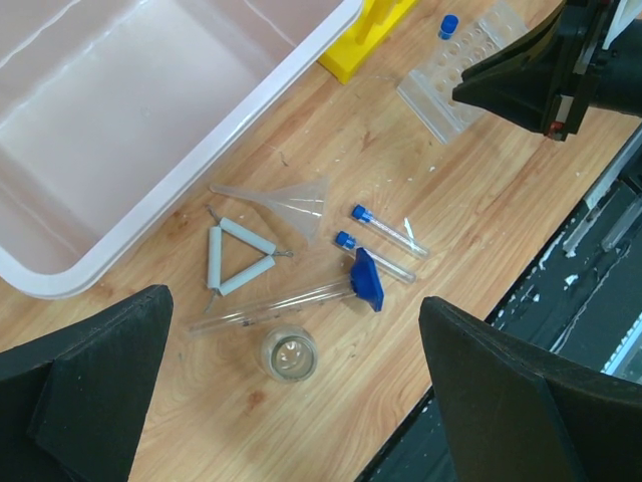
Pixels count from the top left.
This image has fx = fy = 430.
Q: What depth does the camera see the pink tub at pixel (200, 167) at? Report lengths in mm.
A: around 248 mm
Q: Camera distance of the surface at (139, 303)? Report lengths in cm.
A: around 12.0 cm
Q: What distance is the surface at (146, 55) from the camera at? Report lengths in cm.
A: around 39.3 cm
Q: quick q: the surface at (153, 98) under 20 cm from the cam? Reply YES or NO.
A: NO
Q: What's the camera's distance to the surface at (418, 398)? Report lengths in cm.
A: around 40.7 cm
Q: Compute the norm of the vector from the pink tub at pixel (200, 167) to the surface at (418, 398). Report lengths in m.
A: around 0.295 m
